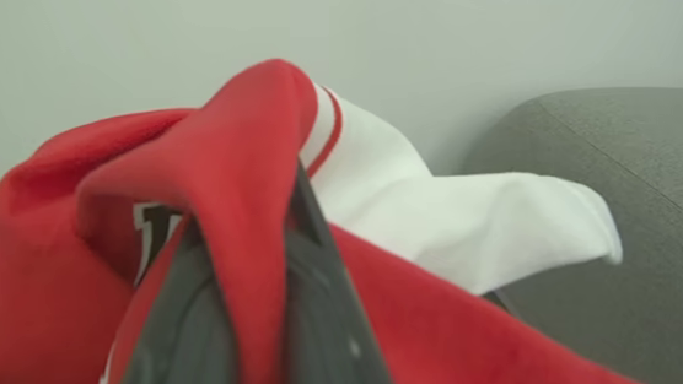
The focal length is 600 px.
closest to lens, the spot at pixel column 591, row 274 or the spot at pixel column 386, row 104: the spot at pixel column 591, row 274
sensor-to-spot at pixel column 613, row 134 distance: 688 millimetres
further back: the spot at pixel column 20, row 136 or the spot at pixel column 376, row 92: the spot at pixel column 376, row 92
more distant: the spot at pixel column 586, row 286 or the spot at pixel column 607, row 20: the spot at pixel column 607, row 20
distance the spot at pixel column 376, row 92 to the spot at pixel column 20, row 136: 424 millimetres
the spot at pixel column 591, row 274 to the spot at pixel column 586, row 286 straight line: 15 millimetres
est. distance the spot at pixel column 607, row 20 to the spot at pixel column 613, row 134: 216 millimetres
